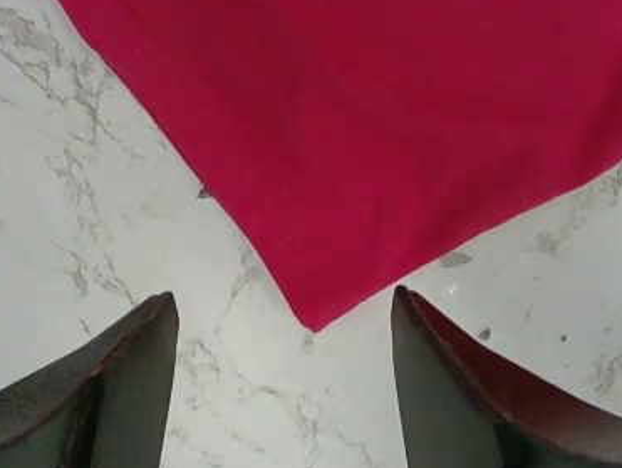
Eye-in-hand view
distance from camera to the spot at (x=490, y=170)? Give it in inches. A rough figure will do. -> Maybe 8 inches.
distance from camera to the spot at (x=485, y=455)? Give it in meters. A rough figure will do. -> 0.08 meters or so.
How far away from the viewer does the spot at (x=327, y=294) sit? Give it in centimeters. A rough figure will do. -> Somewhere near 23 centimeters.
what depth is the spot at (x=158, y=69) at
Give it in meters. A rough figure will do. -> Maybe 0.21 meters.
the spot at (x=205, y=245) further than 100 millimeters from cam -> Yes
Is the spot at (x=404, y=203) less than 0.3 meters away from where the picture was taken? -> Yes
